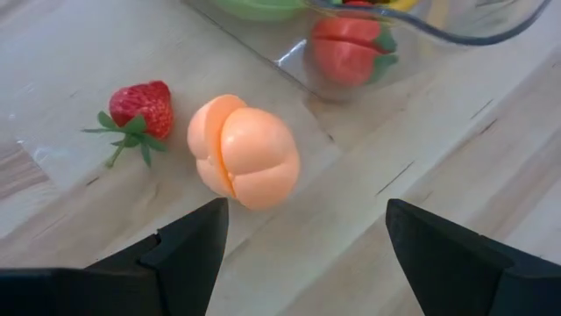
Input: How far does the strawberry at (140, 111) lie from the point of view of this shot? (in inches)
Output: Its depth is about 5.6 inches.
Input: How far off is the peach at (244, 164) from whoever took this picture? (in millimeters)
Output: I'd estimate 134 millimeters.
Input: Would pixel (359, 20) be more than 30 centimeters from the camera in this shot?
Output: Nope
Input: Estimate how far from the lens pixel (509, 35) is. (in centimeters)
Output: 20.8 centimeters, roughly.
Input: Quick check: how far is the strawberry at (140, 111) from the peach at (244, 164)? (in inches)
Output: Around 2.4 inches.
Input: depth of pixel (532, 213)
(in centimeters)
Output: That's 20.1 centimeters.
